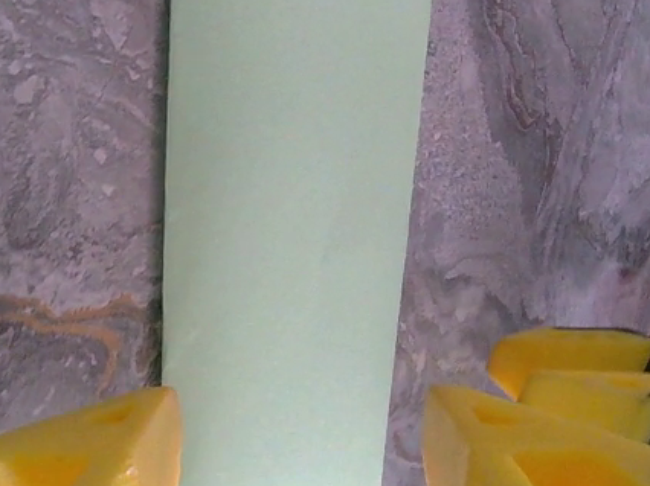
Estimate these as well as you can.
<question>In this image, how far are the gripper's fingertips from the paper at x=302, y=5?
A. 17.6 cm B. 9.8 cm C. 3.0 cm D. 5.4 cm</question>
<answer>B. 9.8 cm</answer>
